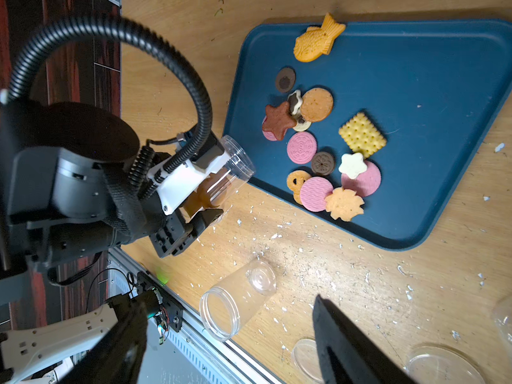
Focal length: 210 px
[INFO] the orange fish-shaped cookie at (314, 43) distance (gripper tips): 30 centimetres
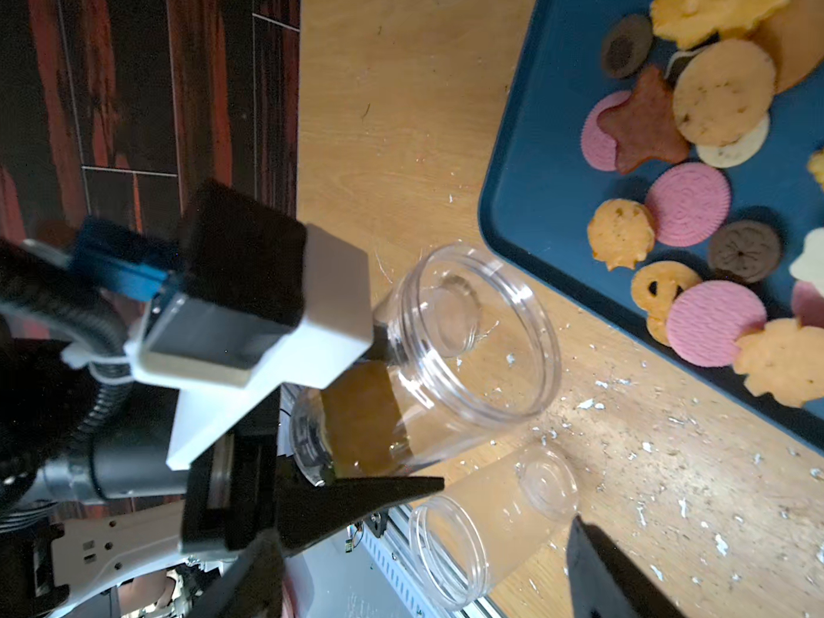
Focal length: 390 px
[INFO] the orange cookie at (724, 86) distance (gripper tips): 24 centimetres
